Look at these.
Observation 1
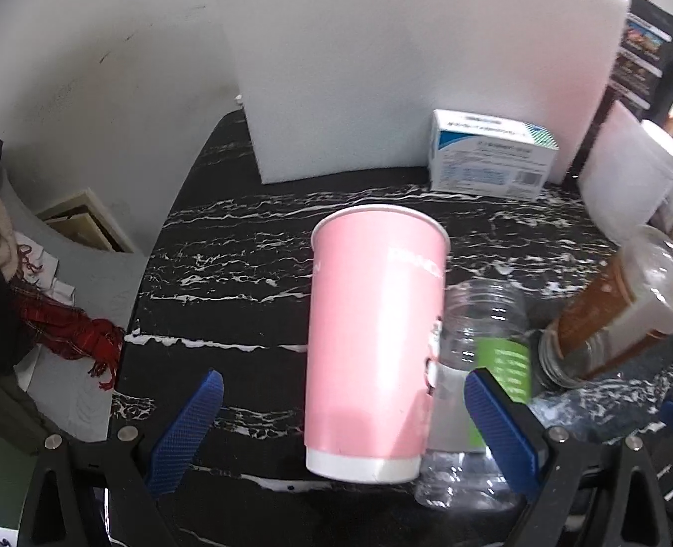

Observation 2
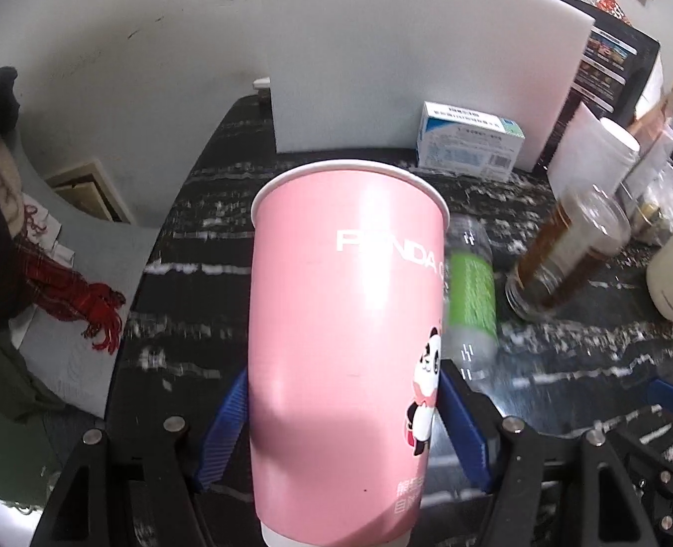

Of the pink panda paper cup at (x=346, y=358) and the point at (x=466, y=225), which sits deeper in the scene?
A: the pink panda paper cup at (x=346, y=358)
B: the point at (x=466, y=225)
B
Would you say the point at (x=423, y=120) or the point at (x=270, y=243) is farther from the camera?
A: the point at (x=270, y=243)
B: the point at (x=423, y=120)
B
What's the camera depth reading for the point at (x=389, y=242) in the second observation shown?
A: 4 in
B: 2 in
A
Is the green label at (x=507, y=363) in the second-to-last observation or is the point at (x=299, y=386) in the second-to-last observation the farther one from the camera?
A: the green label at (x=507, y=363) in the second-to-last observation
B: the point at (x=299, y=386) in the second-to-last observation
B
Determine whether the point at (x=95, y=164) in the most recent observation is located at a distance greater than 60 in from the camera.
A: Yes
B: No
B
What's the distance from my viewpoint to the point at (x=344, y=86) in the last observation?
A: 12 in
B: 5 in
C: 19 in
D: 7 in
A
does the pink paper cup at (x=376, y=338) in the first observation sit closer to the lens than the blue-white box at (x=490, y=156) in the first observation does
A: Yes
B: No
A
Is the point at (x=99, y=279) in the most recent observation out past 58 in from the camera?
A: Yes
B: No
B
